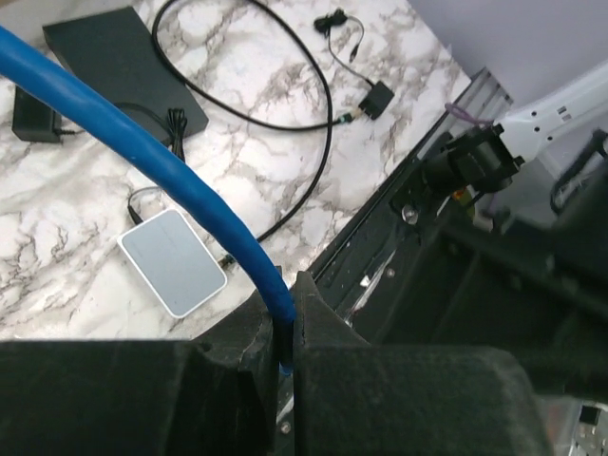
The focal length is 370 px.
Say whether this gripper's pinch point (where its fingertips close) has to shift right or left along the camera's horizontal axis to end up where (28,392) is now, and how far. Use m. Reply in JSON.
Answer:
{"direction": "left", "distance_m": 0.017}

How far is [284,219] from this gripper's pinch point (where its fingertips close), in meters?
0.314

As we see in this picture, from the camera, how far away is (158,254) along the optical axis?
1.244 feet

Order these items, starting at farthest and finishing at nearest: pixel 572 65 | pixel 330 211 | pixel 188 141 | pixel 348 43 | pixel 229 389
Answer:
pixel 572 65, pixel 348 43, pixel 330 211, pixel 188 141, pixel 229 389

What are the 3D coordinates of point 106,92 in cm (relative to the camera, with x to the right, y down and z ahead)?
(-21.1, -14.8, 39.0)

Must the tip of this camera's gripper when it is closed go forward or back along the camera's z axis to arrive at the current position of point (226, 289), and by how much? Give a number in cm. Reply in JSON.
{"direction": "forward", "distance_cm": 27.4}

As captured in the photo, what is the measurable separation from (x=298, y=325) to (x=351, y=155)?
0.480m

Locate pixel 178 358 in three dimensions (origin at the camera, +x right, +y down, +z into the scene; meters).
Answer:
(-0.011, 0.011, 0.033)

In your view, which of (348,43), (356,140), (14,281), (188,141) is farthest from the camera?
(348,43)

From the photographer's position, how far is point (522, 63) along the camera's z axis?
2.233 ft

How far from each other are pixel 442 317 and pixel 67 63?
0.432 meters

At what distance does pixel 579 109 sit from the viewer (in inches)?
15.71

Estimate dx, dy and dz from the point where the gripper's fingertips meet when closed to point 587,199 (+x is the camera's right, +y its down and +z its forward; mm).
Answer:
(134, -34, 18)

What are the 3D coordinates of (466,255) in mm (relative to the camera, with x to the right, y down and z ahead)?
(70, 10, 161)

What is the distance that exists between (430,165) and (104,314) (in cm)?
47.5

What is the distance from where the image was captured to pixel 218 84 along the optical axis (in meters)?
0.479

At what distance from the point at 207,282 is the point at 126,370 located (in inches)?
14.79

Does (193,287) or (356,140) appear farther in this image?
(356,140)

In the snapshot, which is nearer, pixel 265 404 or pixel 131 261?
pixel 265 404

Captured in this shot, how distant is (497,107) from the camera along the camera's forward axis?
721 millimetres

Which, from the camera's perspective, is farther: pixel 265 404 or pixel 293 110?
pixel 293 110

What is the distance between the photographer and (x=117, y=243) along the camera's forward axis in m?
0.385

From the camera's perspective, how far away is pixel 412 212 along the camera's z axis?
22.10 inches

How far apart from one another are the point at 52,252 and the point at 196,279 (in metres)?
0.139

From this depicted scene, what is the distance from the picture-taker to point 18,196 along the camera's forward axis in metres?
0.358

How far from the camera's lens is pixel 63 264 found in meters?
0.360
